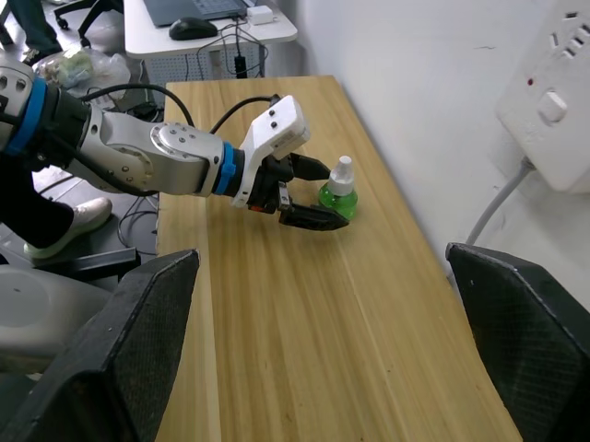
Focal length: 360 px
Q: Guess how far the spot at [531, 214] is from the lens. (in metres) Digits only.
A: 0.301
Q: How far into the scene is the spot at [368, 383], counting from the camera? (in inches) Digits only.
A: 12.3
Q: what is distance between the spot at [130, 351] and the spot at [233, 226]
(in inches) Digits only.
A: 14.1
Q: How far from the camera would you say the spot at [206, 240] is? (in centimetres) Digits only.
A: 40.1
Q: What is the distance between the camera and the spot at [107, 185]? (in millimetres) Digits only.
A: 315
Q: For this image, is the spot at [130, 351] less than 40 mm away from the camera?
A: Nope.
